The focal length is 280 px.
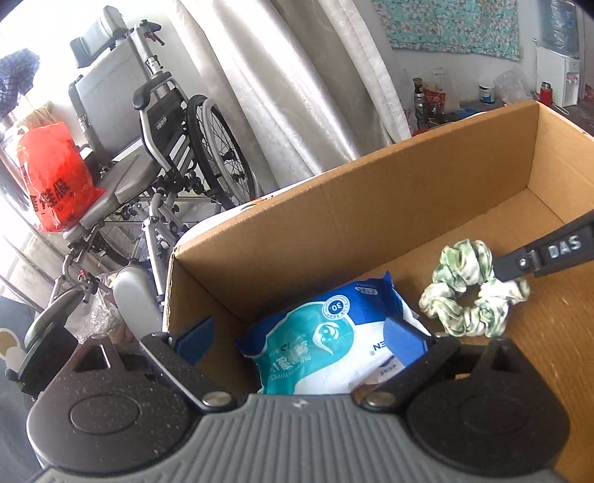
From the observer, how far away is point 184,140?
83.5cm

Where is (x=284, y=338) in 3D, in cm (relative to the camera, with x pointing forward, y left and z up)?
(22.1, 1.1, -7.0)

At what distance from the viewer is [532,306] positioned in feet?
0.59

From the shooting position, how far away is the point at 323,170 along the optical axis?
0.70 metres

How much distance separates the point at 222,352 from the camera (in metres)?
0.20

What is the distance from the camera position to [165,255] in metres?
0.58

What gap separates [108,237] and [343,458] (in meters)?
1.28

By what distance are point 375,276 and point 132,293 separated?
1.786ft

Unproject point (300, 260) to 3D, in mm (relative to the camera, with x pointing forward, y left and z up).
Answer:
(235, -2, -6)

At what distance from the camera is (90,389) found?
0.05 metres

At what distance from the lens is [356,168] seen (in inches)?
7.31

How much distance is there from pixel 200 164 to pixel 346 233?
74.0 centimetres

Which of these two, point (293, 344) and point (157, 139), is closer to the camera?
point (293, 344)

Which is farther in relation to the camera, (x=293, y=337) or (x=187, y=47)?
(x=187, y=47)

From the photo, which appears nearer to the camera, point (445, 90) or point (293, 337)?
point (293, 337)

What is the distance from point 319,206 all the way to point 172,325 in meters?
0.13

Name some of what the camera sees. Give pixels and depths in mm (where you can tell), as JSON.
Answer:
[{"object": "red plastic bag", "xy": [55, 178]}, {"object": "pale curtain", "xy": [304, 81], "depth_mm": 507}, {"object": "wheelchair", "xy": [148, 148], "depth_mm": 608}]

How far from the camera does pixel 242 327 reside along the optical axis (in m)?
0.26
